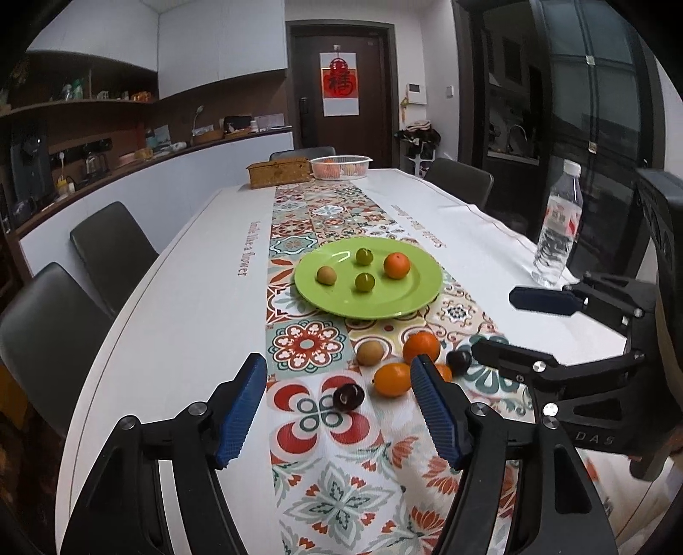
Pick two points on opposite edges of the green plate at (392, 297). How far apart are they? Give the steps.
Physical size ~ 21.2 cm
Edges: (294, 273), (441, 283)
Apparent size = sqrt((441 - 294)**2 + (283 - 273)**2) = 147 px
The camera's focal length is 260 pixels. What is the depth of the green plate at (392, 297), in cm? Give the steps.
Depth = focal length * physical size / apparent size = 260 * 21.2 / 147 = 37.5 cm
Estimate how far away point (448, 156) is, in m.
1.824
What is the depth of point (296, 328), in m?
0.319
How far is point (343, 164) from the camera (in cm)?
93.4
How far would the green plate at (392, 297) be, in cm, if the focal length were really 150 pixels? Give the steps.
Depth = focal length * physical size / apparent size = 150 * 21.2 / 147 = 21.6 cm
